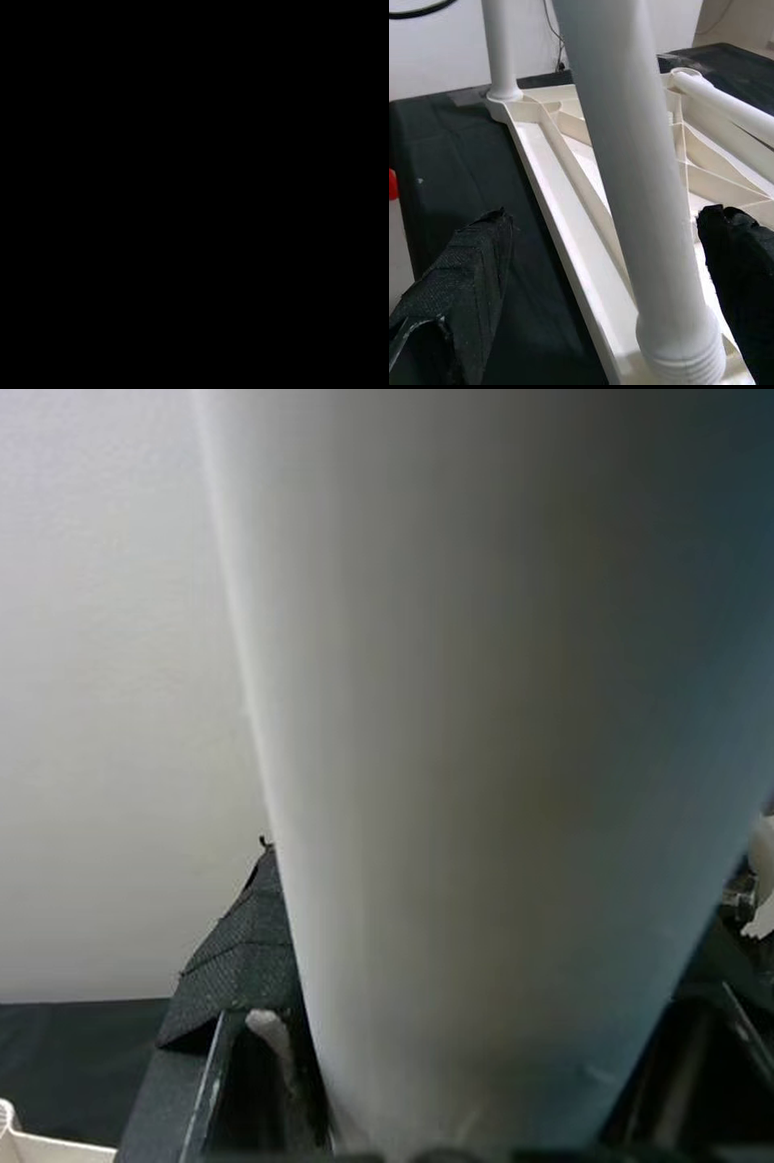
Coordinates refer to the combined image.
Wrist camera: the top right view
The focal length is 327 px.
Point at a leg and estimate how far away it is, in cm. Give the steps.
Location: (635, 182)
Endpoints: (607, 197), (681, 178)
Apparent size = √((681 − 607)² + (197 − 178)²) = 76 px
Real size ≈ 3.2 cm
Depth = focal length × real size ÷ apparent size = 327 × 3.2 ÷ 76 = 13.8 cm
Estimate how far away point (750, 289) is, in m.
0.07
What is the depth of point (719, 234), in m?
0.09
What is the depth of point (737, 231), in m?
0.08
